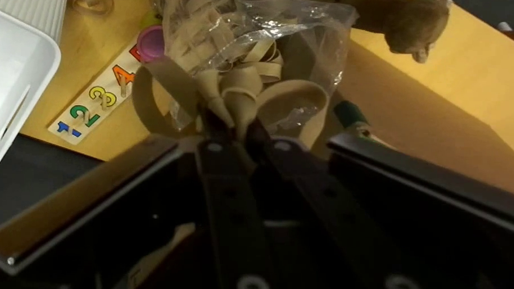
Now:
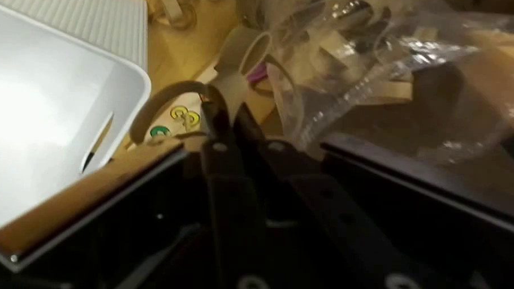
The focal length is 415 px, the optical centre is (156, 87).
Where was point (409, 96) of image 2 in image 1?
[278, 75]
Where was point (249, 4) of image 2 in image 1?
out of view
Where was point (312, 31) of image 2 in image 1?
[195, 12]
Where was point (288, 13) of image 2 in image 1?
out of view
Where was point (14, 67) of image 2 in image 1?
out of view
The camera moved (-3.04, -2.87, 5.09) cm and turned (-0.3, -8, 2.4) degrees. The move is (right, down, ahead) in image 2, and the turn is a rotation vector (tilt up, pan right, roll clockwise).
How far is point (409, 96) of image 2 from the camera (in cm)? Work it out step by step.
Same point in image 1: (278, 75)
Lens distortion: small
Corrected for the turn = (278, 75) rotated by (0.3, 8, -2.4) degrees = (343, 65)
Shift in x = 343 - 409 = -66 px
Pixels from centre = 343 - 156 = 187 px
Depth = (focal length * move right - pixels from centre * move ahead) / shift = (415 * (-3.04) - 187 * 5.09) / (-66) = (-1261.6 - 951.83) / (-66) = -2213.43 / (-66) = 33.5 cm
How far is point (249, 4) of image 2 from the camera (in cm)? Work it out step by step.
Same point in image 1: out of view, so can't triangulate
Estimated depth ~ 40.9 cm
